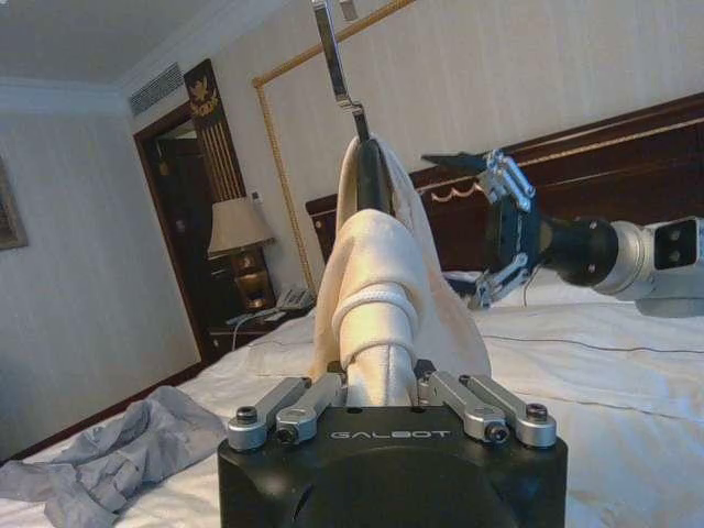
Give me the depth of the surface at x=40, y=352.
9.7 feet
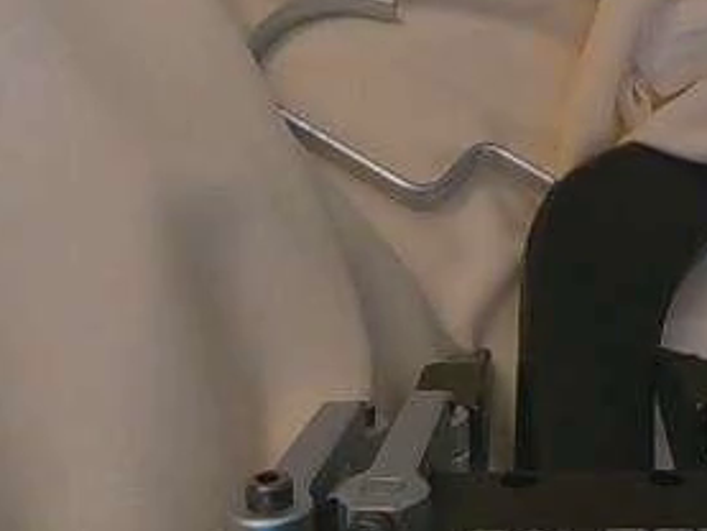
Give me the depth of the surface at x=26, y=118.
0.7 feet
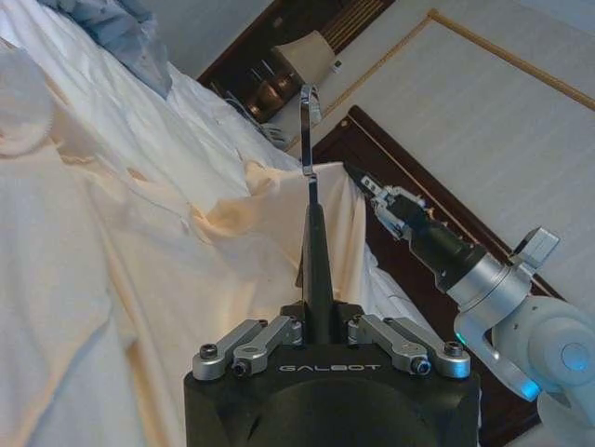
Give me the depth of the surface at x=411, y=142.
7.3 feet
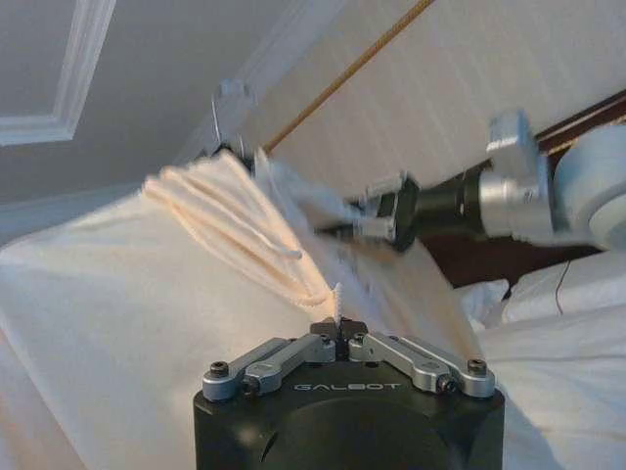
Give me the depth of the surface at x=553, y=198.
1.0 feet
